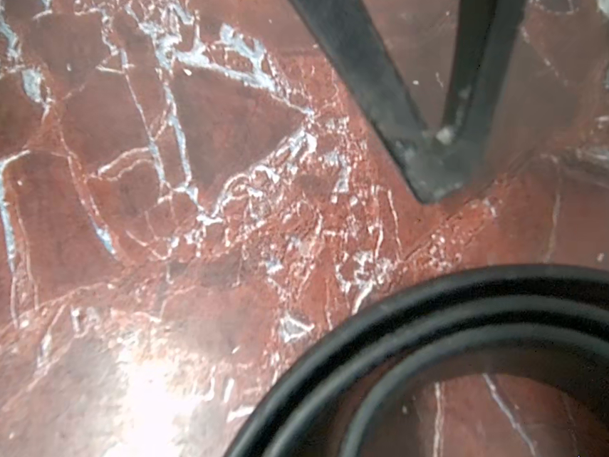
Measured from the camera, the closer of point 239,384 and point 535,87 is point 239,384.
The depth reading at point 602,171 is 5.3 inches.
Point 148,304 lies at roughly 5.3 inches from the camera.
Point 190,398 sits 4.9 inches from the camera.
